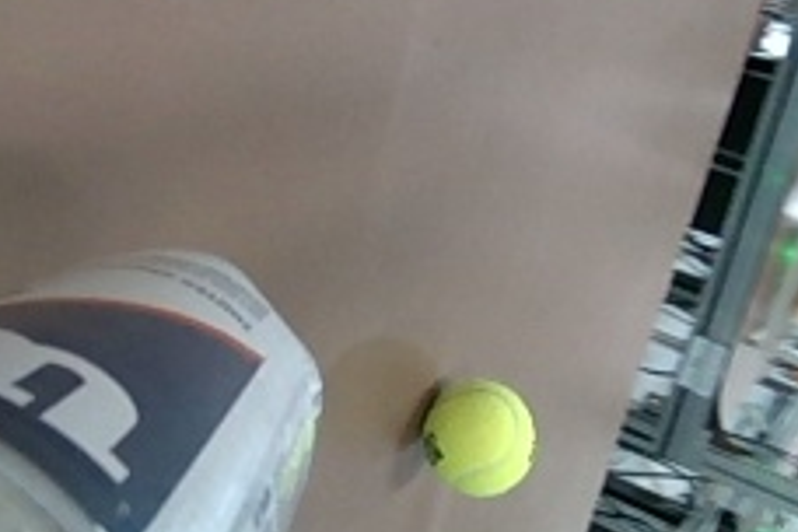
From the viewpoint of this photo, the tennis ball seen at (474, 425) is 79cm away.
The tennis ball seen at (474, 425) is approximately 6cm in width.
